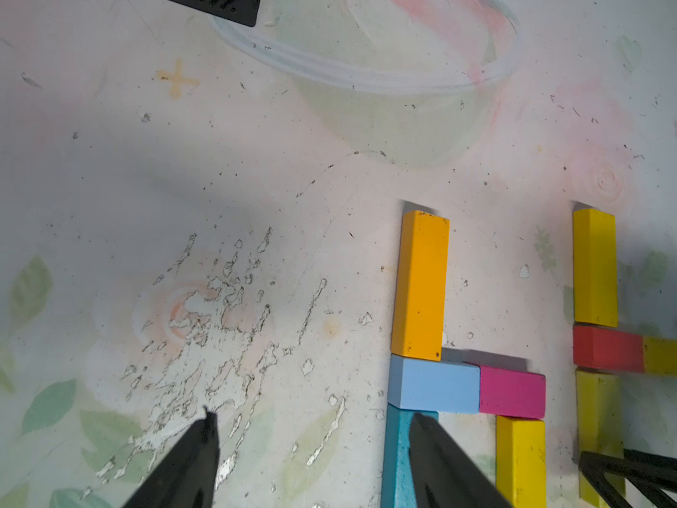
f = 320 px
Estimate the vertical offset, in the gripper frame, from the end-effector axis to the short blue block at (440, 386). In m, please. 0.087 down
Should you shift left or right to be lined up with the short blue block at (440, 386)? right
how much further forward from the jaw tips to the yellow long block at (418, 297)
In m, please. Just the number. 0.106
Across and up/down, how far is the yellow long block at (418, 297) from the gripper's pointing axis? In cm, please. 6.6 right / 4.2 down
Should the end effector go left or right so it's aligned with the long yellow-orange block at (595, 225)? right
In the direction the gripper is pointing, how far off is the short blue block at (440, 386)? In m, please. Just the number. 0.080
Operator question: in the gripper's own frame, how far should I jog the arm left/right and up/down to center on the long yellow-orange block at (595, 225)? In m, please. 0.234 right / 0.030 down
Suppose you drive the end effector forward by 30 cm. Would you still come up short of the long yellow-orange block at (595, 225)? No.
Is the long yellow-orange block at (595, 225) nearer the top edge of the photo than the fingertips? Yes.
